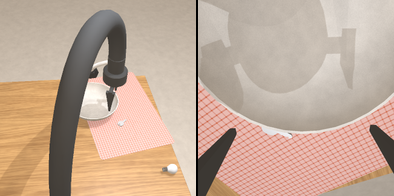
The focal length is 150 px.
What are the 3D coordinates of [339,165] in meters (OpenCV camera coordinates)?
(0.067, 0.104, 0.235)

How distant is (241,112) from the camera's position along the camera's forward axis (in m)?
0.142

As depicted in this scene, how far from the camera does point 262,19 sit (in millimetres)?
148

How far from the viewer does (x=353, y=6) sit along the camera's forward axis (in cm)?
14.2

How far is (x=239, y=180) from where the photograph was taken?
24.9 centimetres

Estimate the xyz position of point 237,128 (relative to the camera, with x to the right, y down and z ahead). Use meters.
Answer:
(-0.078, 0.040, 0.206)

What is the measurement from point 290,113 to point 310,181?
15.3cm

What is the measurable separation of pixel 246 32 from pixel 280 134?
131 millimetres

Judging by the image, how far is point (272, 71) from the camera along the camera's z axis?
16.7 centimetres

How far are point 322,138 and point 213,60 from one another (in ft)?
0.529

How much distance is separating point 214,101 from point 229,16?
0.329ft

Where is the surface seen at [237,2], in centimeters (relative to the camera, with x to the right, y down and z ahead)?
(-5.2, -8.5, 13.8)

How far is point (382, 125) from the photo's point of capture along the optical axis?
20.4 centimetres

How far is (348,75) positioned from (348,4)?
0.067 meters

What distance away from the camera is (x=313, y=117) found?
6.27 inches

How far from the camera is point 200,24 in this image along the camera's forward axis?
128 millimetres

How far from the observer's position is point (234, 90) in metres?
0.148

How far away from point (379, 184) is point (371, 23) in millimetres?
1473
